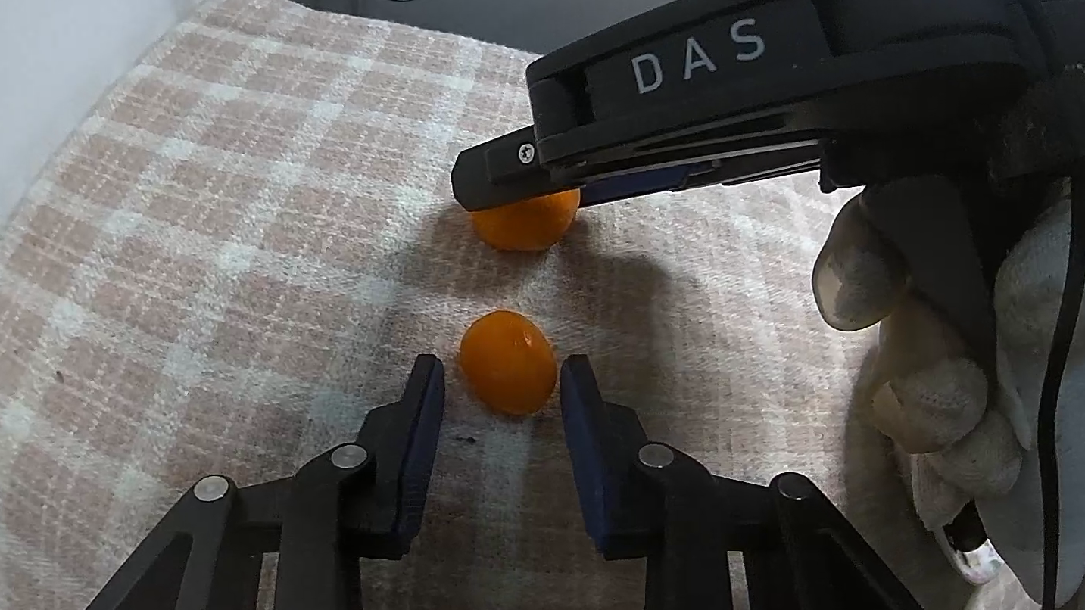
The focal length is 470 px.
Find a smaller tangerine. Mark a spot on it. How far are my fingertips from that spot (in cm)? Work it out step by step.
Where the fingertips would meet: at (502, 369), depth ~ 13.1 cm
Smaller tangerine: at (505, 359), depth ~ 11.6 cm
Forward = object depth - fingertip depth = 11.6 - 13.1 = -1.5 cm
Right of the fingertips ~ 0.1 cm
Down from the fingertips ~ -0.7 cm
Total distance = sqrt(forward**2 + right**2 + down**2) = sqrt((-1.5)**2 + 0.1**2 + (-0.7)**2) = 1.7 cm
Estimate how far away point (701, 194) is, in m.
0.20
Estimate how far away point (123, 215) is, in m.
0.12
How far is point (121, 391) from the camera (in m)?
0.09
